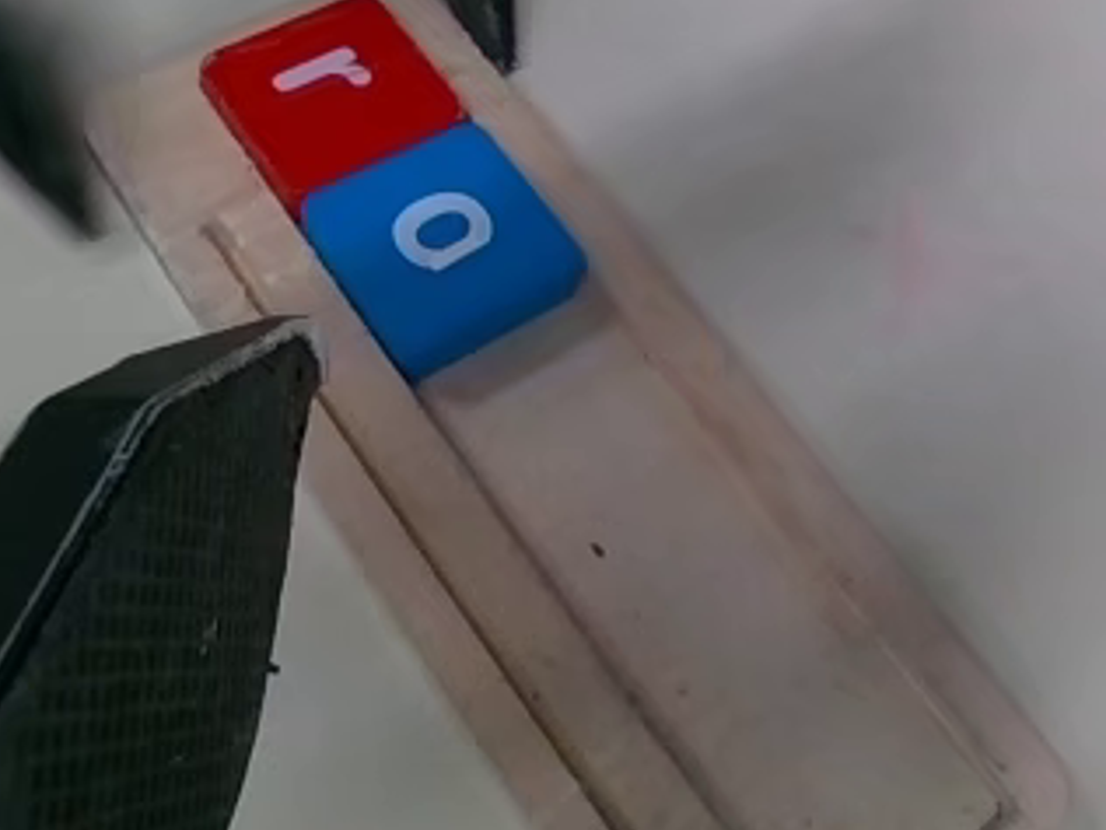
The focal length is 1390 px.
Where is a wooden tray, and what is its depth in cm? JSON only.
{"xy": [736, 719], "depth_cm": 19.1}
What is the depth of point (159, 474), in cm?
7.4
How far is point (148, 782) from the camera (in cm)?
7.2
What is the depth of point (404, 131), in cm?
21.6
